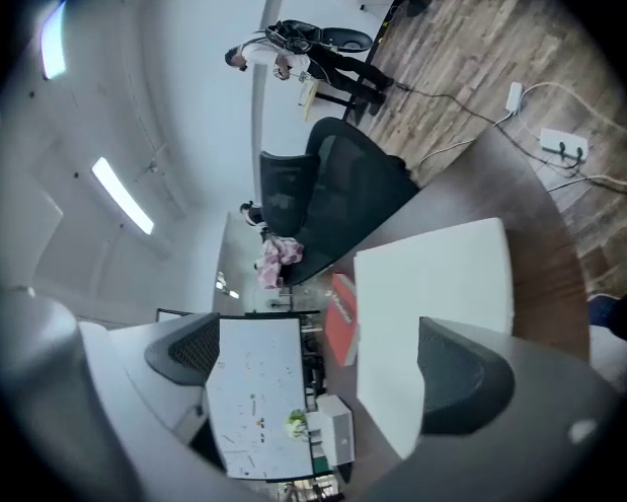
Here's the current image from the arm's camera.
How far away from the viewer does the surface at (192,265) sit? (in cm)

roughly 264.4 centimetres

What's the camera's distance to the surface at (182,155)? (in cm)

roughly 199.6 centimetres

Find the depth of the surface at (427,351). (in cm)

roughly 8.0 centimetres

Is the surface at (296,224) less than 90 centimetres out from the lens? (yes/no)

yes

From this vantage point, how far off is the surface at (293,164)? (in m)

roughly 0.339 metres

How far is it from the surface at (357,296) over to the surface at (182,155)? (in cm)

roughly 349.7 centimetres

